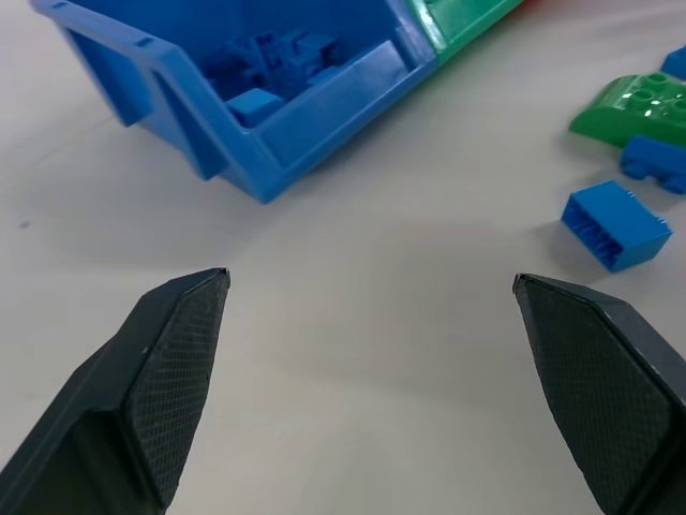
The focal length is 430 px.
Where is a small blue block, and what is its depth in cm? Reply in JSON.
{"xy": [606, 215], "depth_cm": 15.9}
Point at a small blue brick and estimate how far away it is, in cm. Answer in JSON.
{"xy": [255, 104], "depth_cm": 18.3}
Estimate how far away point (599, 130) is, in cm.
20.3
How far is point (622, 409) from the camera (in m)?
0.07
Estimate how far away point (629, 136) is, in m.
0.20
